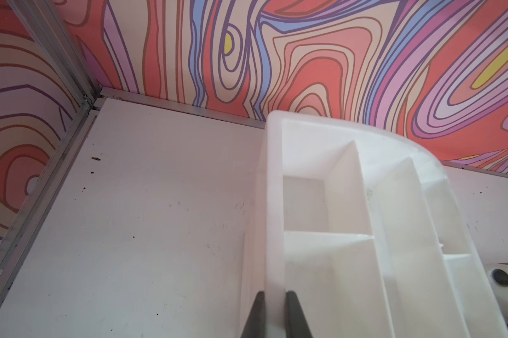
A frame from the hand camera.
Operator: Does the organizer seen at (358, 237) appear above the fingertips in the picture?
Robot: Yes
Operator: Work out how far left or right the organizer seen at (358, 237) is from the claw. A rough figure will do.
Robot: 5 centimetres right
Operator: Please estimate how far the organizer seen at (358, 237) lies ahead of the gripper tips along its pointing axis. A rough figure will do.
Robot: Roughly 4 centimetres
